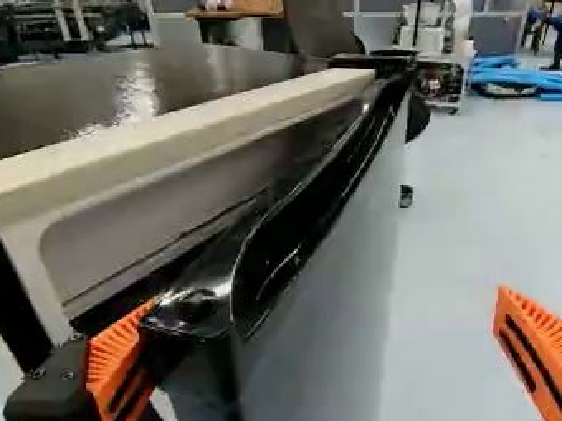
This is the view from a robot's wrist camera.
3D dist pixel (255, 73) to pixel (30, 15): 580.7 centimeters.
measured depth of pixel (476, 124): 267.7 centimeters.
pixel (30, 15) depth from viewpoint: 504.4 centimeters.
